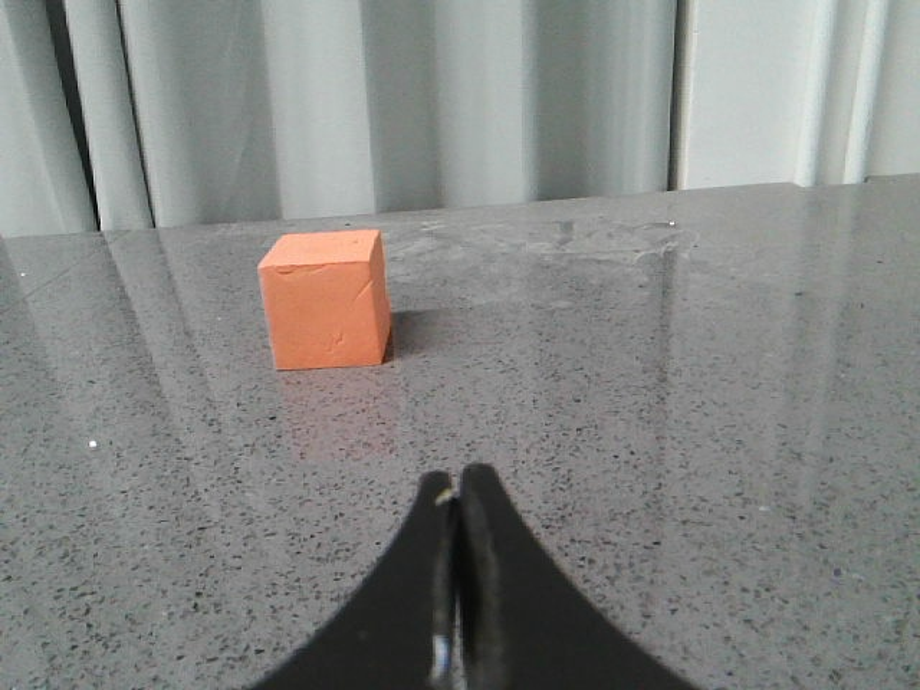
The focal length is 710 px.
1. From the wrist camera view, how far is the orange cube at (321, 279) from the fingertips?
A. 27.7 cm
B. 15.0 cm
A
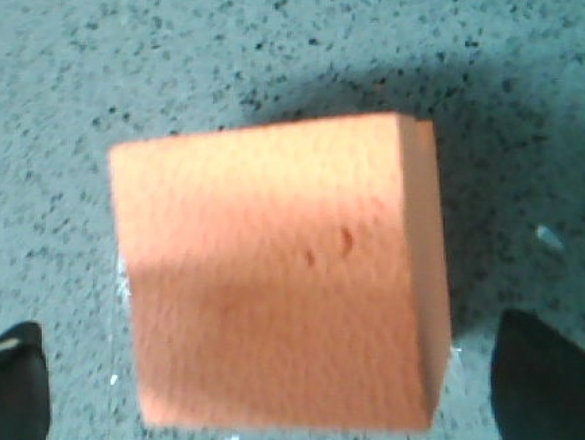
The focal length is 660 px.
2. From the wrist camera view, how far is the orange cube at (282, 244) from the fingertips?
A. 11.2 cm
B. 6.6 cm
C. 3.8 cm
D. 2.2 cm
D
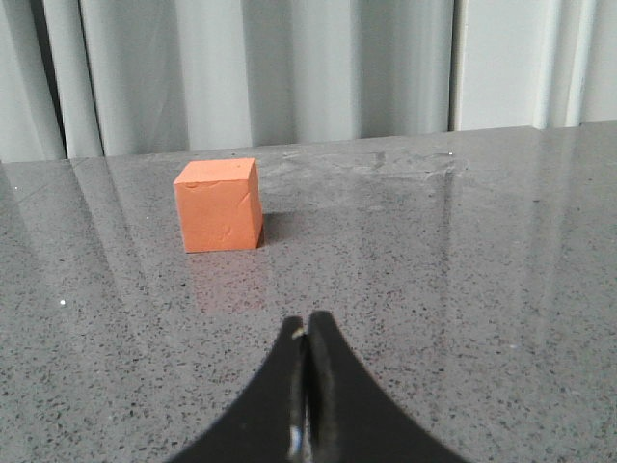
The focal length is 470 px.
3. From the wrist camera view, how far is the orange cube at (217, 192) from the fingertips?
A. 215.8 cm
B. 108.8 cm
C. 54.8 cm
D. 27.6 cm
D
